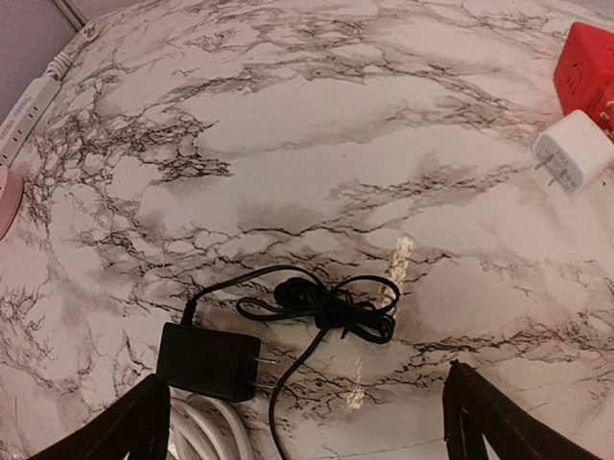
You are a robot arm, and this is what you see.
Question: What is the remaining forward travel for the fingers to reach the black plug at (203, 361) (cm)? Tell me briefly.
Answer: 4.5 cm from the fingertips.

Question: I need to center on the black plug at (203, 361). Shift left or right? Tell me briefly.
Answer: Left, that's it.

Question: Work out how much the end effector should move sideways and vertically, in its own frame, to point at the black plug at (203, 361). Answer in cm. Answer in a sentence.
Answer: It's 4.8 cm left and 3.8 cm down.

